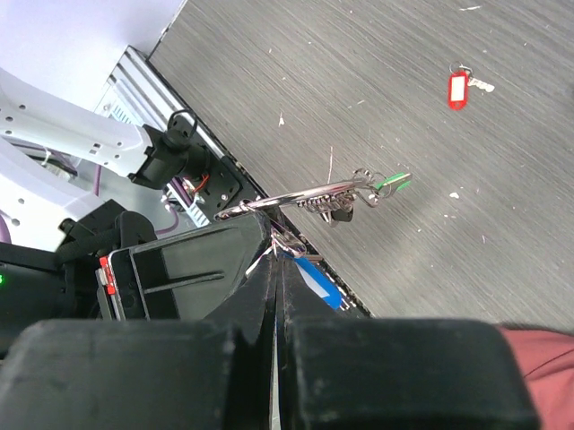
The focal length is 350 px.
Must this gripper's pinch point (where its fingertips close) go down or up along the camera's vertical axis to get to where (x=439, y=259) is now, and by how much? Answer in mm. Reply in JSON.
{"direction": "down", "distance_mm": 35}

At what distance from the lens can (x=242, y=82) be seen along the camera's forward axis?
0.599 meters

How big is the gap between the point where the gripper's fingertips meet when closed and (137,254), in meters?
0.080

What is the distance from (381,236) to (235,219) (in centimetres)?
37.7

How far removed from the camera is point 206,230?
16.4 cm

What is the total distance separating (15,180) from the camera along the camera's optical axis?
277mm

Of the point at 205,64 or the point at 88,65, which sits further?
the point at 88,65

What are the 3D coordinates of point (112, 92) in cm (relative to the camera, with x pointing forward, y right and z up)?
(73.8, -35.8, 26.7)

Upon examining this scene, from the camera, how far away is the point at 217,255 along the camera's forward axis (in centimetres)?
16.5

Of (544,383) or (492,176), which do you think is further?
(492,176)

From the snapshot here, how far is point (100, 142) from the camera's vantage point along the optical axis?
43.5 cm

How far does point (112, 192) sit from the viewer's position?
0.740m

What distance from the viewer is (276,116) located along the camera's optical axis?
1.870 feet

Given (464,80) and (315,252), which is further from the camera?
(315,252)

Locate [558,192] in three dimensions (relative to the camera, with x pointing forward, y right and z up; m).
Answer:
(0.407, 0.322, 0.031)

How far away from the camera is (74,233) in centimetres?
27.6

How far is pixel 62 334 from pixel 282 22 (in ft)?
2.062

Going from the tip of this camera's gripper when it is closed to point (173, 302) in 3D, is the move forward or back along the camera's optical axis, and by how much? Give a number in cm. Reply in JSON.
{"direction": "forward", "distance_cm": 3.6}

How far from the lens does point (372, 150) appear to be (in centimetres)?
50.1

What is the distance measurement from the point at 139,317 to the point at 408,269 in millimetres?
387

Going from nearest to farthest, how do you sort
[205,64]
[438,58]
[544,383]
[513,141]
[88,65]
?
[544,383], [513,141], [438,58], [205,64], [88,65]

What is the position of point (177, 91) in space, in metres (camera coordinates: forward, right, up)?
(0.665, -0.199, 0.242)

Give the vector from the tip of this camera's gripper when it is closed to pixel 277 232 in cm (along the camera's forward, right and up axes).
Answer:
(0.8, 0.0, 1.2)

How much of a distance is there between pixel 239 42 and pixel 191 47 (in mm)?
106

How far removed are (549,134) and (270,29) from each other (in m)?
0.431

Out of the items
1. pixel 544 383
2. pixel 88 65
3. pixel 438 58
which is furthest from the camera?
pixel 88 65

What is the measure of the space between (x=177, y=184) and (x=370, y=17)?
0.426m
